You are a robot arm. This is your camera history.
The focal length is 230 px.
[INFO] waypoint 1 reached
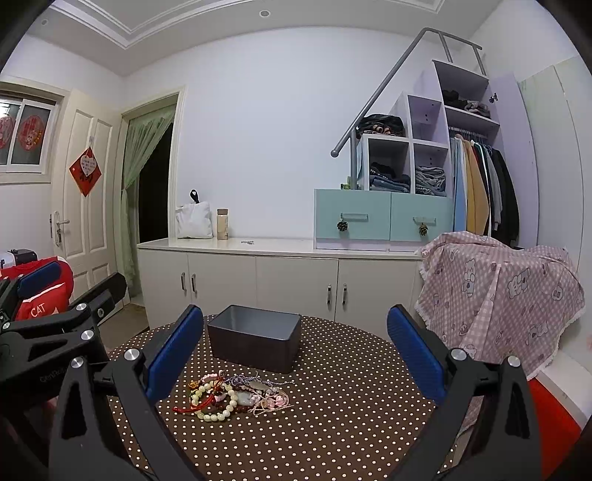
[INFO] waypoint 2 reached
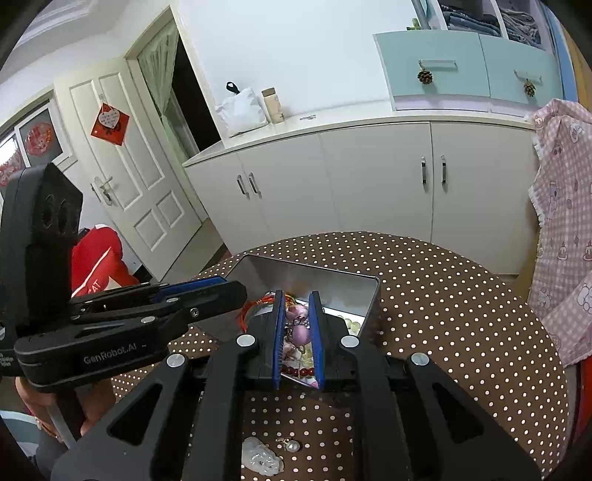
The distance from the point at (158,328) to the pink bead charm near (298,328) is 0.07 m.
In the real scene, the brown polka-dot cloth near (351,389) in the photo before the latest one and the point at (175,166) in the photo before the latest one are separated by 1.76 m, point to point.
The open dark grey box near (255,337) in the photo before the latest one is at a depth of 0.31 m.
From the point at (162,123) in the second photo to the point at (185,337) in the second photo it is 2.19 m.
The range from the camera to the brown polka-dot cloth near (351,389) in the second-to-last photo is 0.27 m.
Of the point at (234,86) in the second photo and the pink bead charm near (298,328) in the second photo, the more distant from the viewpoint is the point at (234,86) in the second photo.
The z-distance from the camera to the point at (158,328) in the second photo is 0.07 m.
